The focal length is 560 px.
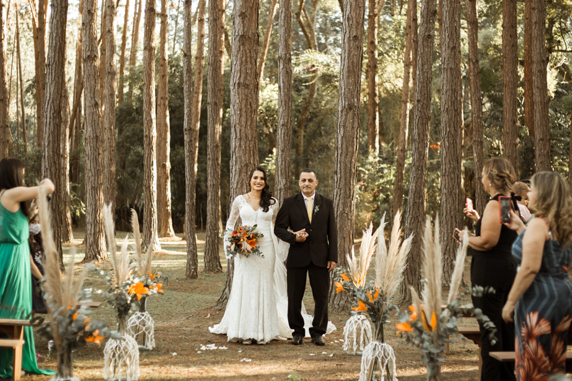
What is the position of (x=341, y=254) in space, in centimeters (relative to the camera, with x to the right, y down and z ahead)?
(93, 108, 947)

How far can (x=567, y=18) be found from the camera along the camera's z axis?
21.2 metres

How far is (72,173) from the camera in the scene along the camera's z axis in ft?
99.3

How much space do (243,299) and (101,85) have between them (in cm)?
2053

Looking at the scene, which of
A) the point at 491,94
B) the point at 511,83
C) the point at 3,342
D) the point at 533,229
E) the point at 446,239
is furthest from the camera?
the point at 491,94

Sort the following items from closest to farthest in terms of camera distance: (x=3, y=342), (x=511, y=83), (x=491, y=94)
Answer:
(x=3, y=342) → (x=511, y=83) → (x=491, y=94)

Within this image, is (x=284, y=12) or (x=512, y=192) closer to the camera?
(x=512, y=192)

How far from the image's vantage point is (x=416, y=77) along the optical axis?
10265 mm

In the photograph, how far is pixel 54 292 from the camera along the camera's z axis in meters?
3.87

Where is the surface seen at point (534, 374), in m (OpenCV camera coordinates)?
(1.72, 1.28, 3.89)

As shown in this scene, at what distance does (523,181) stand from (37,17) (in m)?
23.5

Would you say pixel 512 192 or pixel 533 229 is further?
pixel 512 192

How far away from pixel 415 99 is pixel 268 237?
14.9 ft

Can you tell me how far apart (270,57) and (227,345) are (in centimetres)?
2815

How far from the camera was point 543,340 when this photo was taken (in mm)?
3895

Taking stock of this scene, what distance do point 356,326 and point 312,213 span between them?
1.57m

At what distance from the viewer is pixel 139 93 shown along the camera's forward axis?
28.9 m

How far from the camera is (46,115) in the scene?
444 inches

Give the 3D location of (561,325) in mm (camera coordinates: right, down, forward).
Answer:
(1912, 941, 3909)

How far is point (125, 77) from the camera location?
29457 mm

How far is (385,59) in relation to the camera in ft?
83.4

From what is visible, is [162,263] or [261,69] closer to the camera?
[162,263]

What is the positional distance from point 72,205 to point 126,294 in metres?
20.4
